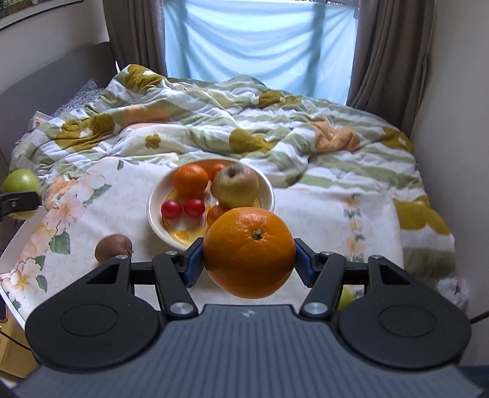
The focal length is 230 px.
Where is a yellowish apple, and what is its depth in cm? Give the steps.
Position in the image: (235, 185)
Edge pixels: (210, 189), (258, 184)
Apparent size = √((258 − 210)² + (189 − 184)²) = 48 px
Actual size ≈ 7.2 cm
Distance = focal length × actual size / apparent size = 230 × 7.2 / 48 = 34.5 cm
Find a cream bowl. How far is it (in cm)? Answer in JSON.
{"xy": [158, 214], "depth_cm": 33.5}
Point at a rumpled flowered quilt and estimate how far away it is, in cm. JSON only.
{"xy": [214, 122], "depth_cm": 87.7}
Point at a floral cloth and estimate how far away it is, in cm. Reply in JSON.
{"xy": [336, 220], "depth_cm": 35.3}
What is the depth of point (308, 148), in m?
0.771
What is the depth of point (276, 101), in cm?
109.3
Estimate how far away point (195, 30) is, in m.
1.271
